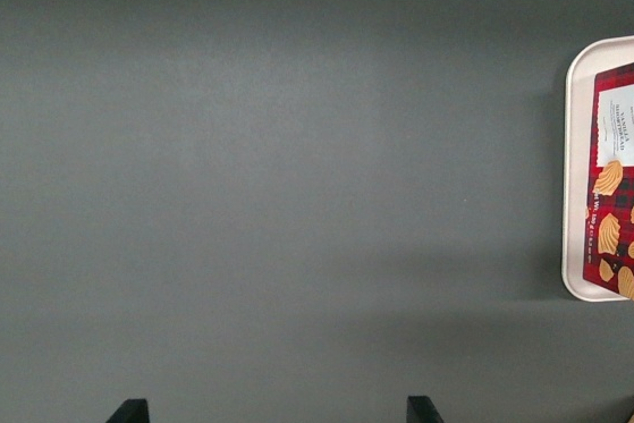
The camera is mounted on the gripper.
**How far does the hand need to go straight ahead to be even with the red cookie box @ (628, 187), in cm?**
About 26.2 cm

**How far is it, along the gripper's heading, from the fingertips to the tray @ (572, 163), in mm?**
About 313 mm

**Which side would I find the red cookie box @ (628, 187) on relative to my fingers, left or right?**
Right

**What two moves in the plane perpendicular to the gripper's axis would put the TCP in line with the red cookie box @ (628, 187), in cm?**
Right by 31.6 cm; up by 7.9 cm

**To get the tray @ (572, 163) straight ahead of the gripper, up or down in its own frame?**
Up

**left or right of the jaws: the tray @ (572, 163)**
Right

